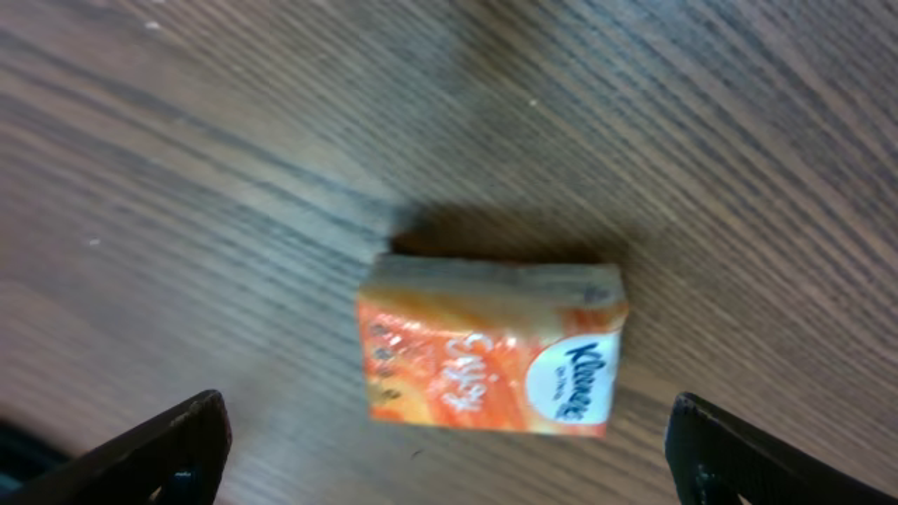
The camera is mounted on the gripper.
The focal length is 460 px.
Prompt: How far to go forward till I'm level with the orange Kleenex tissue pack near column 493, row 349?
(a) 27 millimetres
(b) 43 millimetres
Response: a

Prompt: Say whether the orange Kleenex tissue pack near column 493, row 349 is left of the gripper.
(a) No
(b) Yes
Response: a

